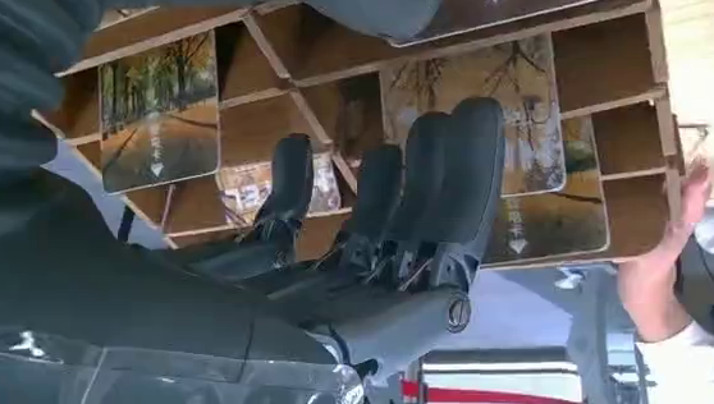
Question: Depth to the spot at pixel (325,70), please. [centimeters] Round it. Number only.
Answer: 16

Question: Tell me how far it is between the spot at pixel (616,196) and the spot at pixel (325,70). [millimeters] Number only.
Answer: 101

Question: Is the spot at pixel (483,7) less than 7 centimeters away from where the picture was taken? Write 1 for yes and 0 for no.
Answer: 0

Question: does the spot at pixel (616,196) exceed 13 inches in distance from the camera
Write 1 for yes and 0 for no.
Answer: 0

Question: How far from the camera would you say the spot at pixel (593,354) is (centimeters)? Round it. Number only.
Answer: 309

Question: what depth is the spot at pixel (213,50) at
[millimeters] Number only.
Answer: 181

